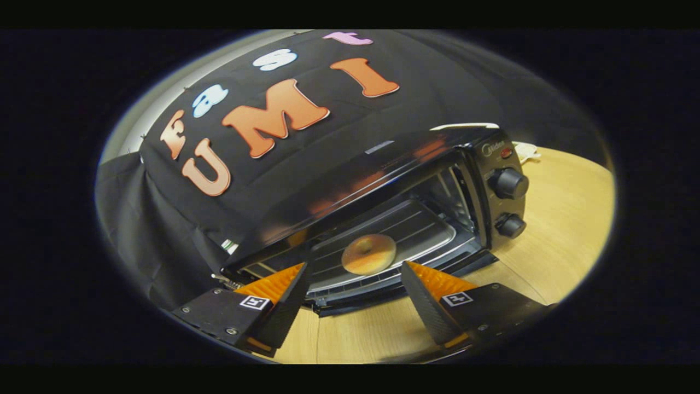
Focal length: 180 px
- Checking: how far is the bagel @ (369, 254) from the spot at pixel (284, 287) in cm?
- About 12.1 cm.
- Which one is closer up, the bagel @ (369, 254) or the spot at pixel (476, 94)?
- The bagel @ (369, 254).
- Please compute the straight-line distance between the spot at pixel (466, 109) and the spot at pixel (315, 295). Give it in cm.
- About 99.3 cm.
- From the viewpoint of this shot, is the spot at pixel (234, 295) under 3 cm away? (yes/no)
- No.
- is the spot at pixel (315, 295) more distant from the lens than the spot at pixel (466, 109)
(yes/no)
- No.
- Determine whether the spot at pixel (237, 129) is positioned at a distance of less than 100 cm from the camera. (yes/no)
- Yes.
